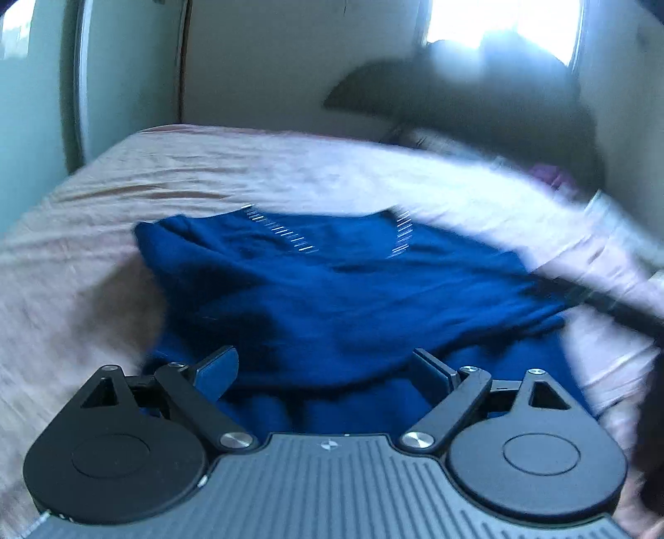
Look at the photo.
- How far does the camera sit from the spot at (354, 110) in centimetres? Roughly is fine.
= 138
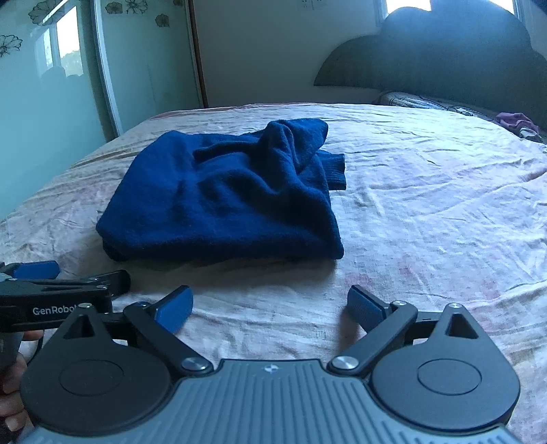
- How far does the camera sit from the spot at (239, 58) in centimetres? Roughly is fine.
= 134
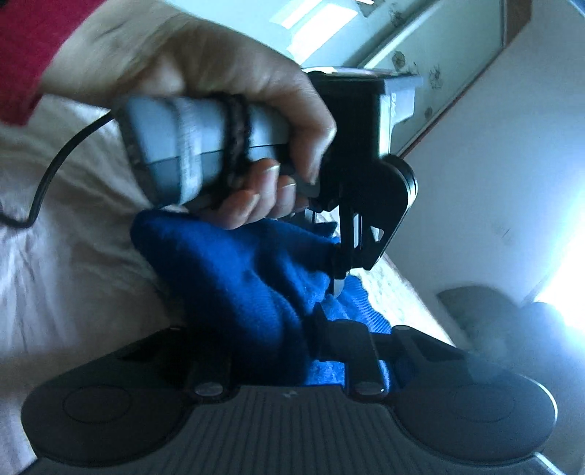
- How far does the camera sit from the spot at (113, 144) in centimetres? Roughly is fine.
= 18
